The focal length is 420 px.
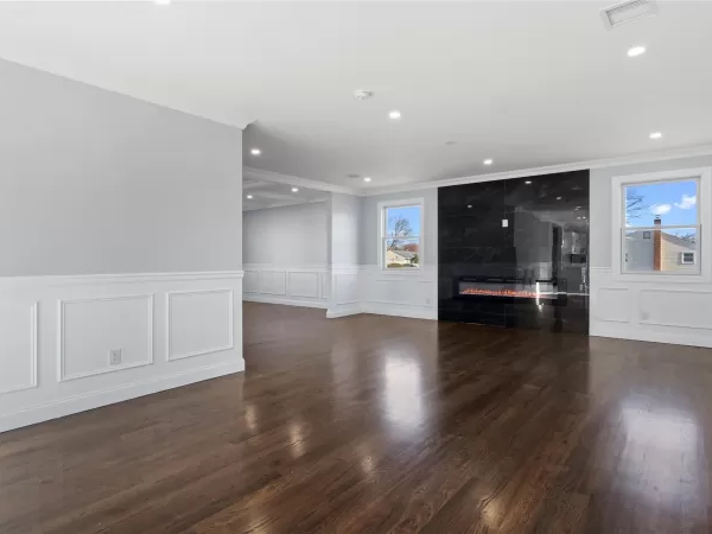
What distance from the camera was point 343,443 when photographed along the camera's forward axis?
2469 millimetres

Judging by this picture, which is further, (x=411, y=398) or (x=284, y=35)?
(x=411, y=398)

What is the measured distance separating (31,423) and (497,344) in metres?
4.71

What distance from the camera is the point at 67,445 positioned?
252cm

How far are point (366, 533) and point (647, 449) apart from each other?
1.77 metres

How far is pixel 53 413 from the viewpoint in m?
2.96

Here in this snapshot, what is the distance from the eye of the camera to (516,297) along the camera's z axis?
6.60m

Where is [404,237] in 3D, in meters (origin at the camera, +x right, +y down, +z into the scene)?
(0.94, -0.56, 8.03)

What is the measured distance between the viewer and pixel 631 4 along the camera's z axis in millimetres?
2209

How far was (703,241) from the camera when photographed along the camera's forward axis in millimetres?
5069

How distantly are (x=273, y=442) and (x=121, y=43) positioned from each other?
2.65m

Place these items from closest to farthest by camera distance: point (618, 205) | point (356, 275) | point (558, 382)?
1. point (558, 382)
2. point (618, 205)
3. point (356, 275)

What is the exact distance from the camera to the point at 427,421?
9.13 ft

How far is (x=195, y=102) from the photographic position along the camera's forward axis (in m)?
3.59

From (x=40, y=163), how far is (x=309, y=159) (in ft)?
10.8

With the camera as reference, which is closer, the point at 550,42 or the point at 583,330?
the point at 550,42

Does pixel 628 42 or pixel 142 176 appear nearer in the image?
pixel 628 42

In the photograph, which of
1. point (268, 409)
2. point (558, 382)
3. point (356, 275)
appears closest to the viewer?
point (268, 409)

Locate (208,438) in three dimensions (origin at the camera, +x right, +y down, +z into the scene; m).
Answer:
(-0.91, 1.06, 2.59)

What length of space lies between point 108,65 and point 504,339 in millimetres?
5210

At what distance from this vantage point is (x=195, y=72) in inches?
121

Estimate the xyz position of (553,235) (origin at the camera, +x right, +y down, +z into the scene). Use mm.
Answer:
(3002, -476, 6230)

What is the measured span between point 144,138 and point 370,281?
18.3 ft
